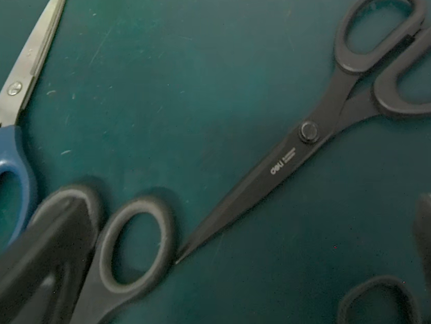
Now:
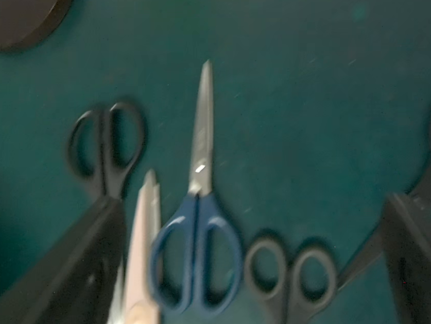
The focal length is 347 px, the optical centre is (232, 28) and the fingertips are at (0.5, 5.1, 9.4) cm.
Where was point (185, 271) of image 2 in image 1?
out of view
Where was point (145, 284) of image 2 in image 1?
out of view
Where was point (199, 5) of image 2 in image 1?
out of view
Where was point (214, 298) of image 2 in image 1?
out of view
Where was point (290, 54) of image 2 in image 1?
out of view
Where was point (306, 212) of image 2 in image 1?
[150, 153]
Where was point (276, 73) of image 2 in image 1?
out of view
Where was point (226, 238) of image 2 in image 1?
[19, 189]
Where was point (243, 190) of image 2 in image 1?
[68, 124]
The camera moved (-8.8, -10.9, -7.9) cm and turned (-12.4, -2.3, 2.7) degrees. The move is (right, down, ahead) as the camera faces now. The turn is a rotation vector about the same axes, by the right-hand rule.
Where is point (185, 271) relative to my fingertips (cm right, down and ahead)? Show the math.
Same point in image 1: out of view, so can't triangulate
Estimated depth ≈ 25.6 cm
Right of the camera ≈ -3.5 cm
Down from the camera ≈ 16.7 cm
Offset = (right, down, depth) − fingertips = (-3.5, 16.7, 25.6) − (0.5, 5.1, 9.4) = (-4.0, 11.6, 16.2) cm
Would closing now pinch that exact spot? no
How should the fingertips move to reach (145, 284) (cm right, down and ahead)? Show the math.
Same point in image 1: out of view, so can't triangulate
Estimated depth ≈ 25.2 cm
Right of the camera ≈ -6.4 cm
Down from the camera ≈ 17.4 cm
Offset = (right, down, depth) − fingertips = (-6.4, 17.4, 25.2) − (0.5, 5.1, 9.4) = (-6.9, 12.3, 15.8) cm
Would closing now pinch that exact spot? no
